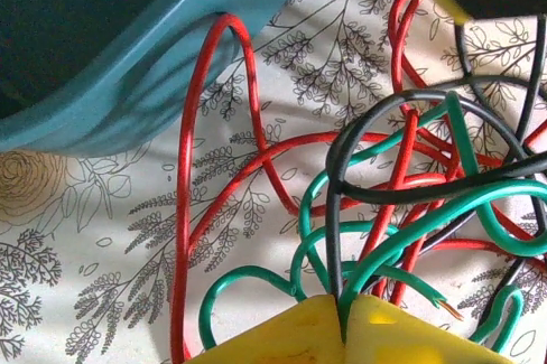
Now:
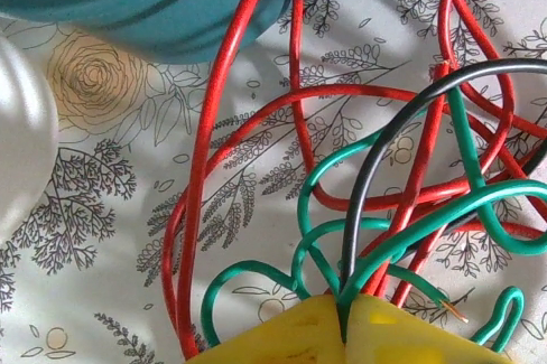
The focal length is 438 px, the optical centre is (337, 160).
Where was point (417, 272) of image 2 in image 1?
hidden
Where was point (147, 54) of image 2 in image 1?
[61, 154]
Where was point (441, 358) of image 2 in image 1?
on the gripper
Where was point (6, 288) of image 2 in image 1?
out of view
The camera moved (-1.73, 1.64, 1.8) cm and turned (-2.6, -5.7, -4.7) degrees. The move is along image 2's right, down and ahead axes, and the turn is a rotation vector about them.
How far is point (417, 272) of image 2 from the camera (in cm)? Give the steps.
In image 1: hidden, so can't triangulate
Estimated depth ≈ 12.9 cm
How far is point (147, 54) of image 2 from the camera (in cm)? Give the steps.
In image 1: (61, 154)
Lens distortion: small
Corrected for the turn = (61, 154) rotated by (2.6, 5.7, 4.7) degrees = (120, 115)
Disparity in y = 115 - 54 = 61 px
Pixels from centre = 115 - 160 = -45 px
Depth = (focal length * move down - pixels from centre * move ahead) / disparity = (438 * 1.64 - (-45) * 1.8) / 61 = (718.32 - (-81)) / 61 = 799.32 / 61 = 13.1 cm
